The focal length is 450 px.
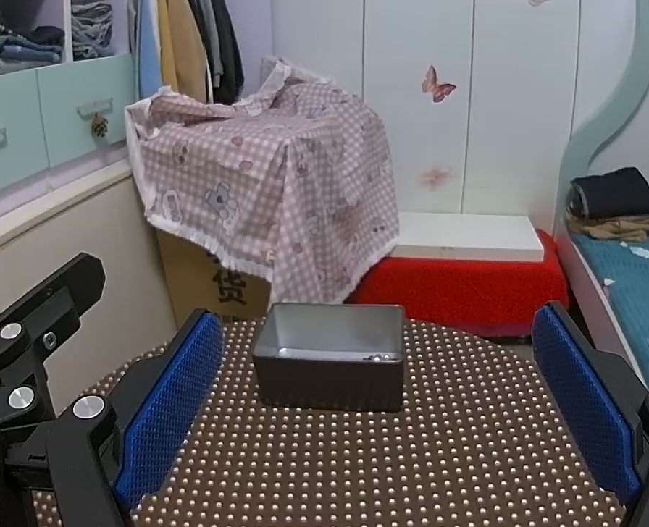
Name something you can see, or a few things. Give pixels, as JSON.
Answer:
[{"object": "box", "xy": [333, 357]}]

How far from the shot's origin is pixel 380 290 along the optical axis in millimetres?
1510

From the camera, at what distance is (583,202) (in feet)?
4.279

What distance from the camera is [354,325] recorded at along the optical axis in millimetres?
493

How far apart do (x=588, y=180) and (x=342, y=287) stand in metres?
0.939

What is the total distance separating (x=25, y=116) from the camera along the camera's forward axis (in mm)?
808

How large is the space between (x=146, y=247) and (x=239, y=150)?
1.377 feet

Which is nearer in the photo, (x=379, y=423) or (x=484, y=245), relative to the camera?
(x=379, y=423)

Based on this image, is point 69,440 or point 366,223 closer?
point 69,440

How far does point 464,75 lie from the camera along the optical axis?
145.8cm

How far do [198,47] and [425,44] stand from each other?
800mm

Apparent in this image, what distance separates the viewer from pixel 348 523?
1.040 feet

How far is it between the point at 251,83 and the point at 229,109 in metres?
0.352

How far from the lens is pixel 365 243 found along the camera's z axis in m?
1.427

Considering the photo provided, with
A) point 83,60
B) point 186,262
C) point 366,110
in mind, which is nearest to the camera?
point 83,60

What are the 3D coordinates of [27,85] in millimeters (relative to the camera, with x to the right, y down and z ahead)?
(-685, -363, 789)

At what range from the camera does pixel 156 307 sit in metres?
1.251

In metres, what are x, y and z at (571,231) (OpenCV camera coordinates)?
(0.866, -0.093, 1.405)
